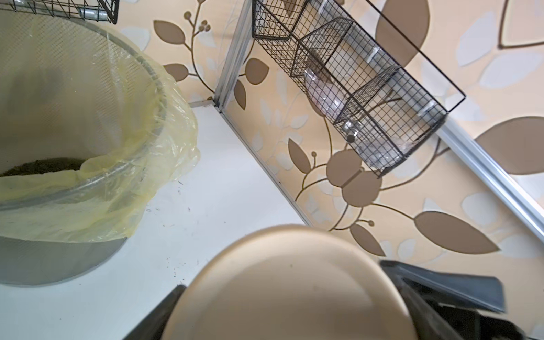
Prompt: How far apart are the white desk at 205,175 and the yellow plastic bag at 166,129 in real space, point to point? [centimeters]
Response: roughly 34 cm

Prompt: How far apart are the wall paper at 498,14 and the surface at 427,328 in real space, point to point? [centimeters]
Response: roughly 47 cm

Prompt: How far apart are the surface at 349,293 and the surface at 148,185 in real space, point to point? [centimeters]
Response: roughly 26 cm

Prompt: How far apart are the surface at 72,144 and the surface at 239,97 in real space, point to point? [centimeters]
Response: roughly 45 cm

